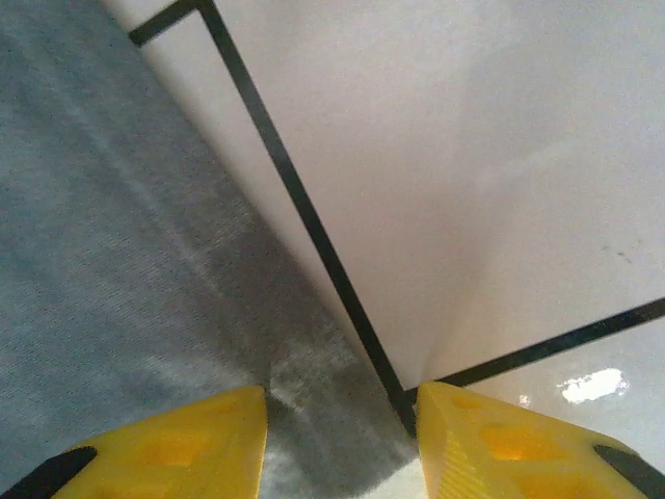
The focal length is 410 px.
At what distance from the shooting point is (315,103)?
3.41 inches

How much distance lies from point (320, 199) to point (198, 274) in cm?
3.5

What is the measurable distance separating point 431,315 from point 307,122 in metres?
0.050

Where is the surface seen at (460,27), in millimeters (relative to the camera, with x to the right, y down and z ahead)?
(25, -44, 80)

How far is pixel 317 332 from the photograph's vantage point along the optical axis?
0.095m

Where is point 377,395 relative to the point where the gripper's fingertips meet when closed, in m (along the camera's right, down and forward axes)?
(0.009, -0.001, 0.003)

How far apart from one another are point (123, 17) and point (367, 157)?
0.205ft

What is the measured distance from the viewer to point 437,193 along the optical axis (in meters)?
0.086

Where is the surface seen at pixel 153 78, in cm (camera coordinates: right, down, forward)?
(-4.0, -3.9, 9.1)

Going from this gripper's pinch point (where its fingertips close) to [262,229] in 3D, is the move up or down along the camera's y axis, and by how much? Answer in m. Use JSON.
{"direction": "up", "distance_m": 0.040}

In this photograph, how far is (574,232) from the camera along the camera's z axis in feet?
0.272

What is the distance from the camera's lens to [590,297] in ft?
0.278

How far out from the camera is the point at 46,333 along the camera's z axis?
0.107 meters

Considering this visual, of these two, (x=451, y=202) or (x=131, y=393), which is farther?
(x=131, y=393)

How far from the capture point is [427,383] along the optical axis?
8.9 centimetres

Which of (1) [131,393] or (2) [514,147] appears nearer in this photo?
(2) [514,147]

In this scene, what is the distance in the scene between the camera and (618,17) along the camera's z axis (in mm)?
75

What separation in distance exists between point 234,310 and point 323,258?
0.083 ft

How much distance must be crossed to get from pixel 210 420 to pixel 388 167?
6.0 cm

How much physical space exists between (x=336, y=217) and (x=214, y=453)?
0.051 metres

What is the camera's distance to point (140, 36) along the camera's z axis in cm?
9.0

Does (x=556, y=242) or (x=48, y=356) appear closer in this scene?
(x=556, y=242)

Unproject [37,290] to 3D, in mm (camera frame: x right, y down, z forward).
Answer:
(-77, 10, 106)

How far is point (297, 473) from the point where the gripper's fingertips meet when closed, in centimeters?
2.6

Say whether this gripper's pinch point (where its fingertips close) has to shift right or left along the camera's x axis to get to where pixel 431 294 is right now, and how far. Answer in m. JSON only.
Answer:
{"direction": "right", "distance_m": 0.020}
